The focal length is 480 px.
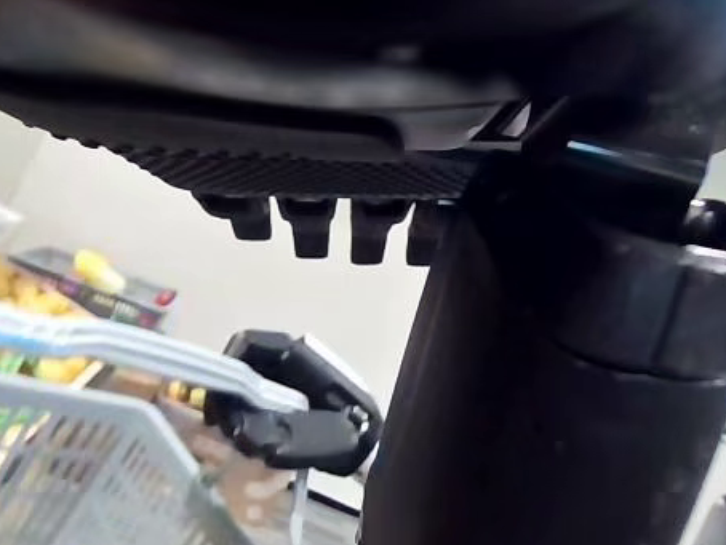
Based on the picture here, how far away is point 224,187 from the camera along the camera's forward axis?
0.290ft

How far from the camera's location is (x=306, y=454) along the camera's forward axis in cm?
31.4

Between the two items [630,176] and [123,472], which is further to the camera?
[123,472]

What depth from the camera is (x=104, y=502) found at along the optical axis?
39.0 centimetres

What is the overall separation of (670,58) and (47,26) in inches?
2.09

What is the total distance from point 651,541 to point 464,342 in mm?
30

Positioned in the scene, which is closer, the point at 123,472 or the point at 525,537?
the point at 525,537

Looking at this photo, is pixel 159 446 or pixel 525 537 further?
pixel 159 446

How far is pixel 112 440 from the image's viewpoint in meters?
0.391

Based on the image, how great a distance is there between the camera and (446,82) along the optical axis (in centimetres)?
4.7

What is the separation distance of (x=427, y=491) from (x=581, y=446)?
0.020m

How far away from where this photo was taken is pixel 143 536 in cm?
37.7

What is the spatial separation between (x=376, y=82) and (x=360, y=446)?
0.331 m

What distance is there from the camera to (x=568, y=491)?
50 mm

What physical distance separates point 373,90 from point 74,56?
0.090ft

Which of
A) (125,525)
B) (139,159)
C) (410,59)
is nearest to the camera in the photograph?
(410,59)

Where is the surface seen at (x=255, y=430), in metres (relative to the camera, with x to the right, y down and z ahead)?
(-0.070, 0.101, 0.299)

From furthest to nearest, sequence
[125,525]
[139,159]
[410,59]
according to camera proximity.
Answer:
[125,525], [139,159], [410,59]

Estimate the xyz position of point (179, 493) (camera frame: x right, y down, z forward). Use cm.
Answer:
(-14.9, 17.9, 37.6)

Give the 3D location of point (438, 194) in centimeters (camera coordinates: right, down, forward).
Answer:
(1.3, -1.4, 8.7)

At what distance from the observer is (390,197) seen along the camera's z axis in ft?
0.326

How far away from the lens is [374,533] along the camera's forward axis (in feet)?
0.238

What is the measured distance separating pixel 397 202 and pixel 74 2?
0.307ft
